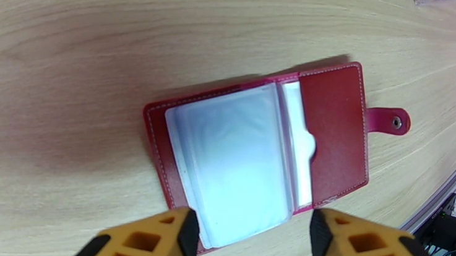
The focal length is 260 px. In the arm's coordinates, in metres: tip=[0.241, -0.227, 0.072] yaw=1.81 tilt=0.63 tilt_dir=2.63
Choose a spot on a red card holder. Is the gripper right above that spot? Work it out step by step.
Red card holder: pixel (339, 120)
Going straight down, the gripper lands at: (210, 175)
Error right in the picture ~ 0.096 m
Error up in the picture ~ 0.025 m
Picture right, in the arm's axes = (cos(yaw), sin(yaw)) = (cos(1.81), sin(1.81)) = (-0.237, 0.972)
Picture up, in the arm's axes = (-sin(yaw), cos(yaw)) = (-0.972, -0.237)
Move = error right * picture right + error up * picture up = 0.096 * (-0.237, 0.972) + 0.025 * (-0.972, -0.237) = (-0.047, 0.087) m
Goal = tip + move = (0.241, -0.227) + (-0.047, 0.087) = (0.194, -0.140) m
Distance to move = sqrt((-0.047)**2 + 0.087**2) = 0.099 m
Lined up (within 0.02 m)? 0.099 >= 0.02, so no
